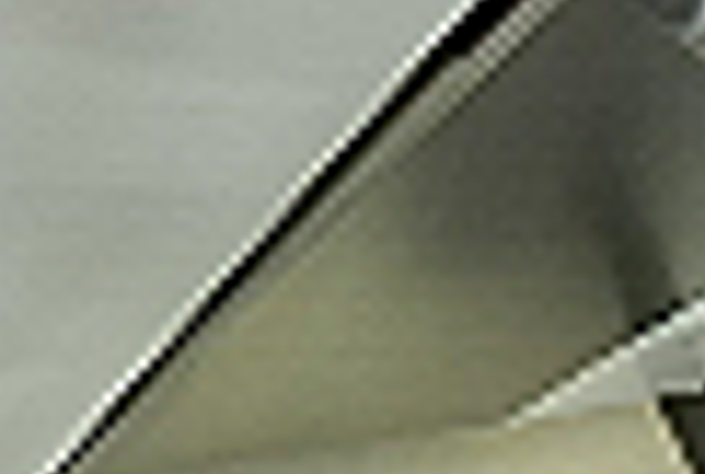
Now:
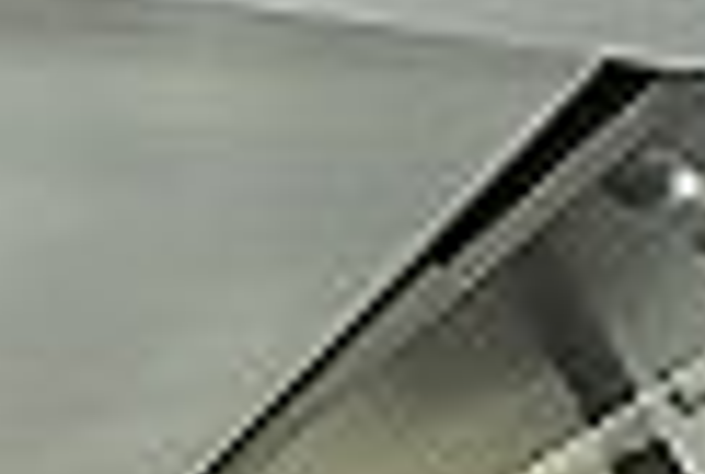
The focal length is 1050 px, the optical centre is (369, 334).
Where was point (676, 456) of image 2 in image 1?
out of view
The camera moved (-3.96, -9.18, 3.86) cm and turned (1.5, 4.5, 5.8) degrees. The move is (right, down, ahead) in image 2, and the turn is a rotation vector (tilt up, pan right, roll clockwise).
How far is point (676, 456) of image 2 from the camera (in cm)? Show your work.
In image 1: out of view, so can't triangulate
Depth ≈ 159.6 cm
